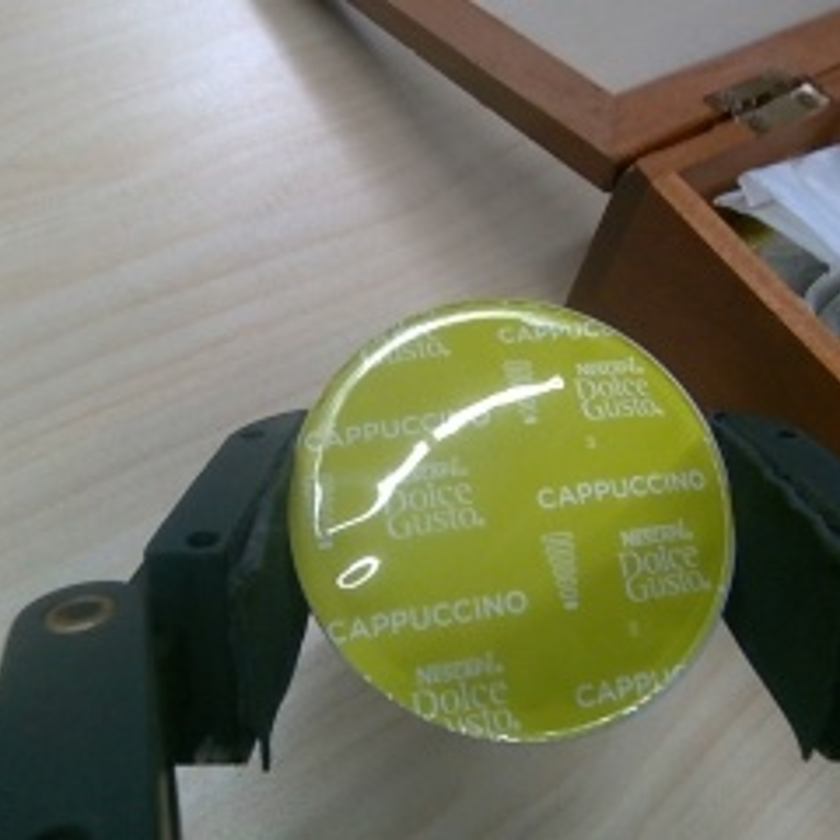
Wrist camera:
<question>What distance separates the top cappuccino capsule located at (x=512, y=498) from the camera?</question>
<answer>0.08 m</answer>
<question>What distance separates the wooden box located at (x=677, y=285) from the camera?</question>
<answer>0.15 m</answer>
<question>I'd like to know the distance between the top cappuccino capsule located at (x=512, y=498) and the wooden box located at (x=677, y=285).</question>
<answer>0.08 m</answer>
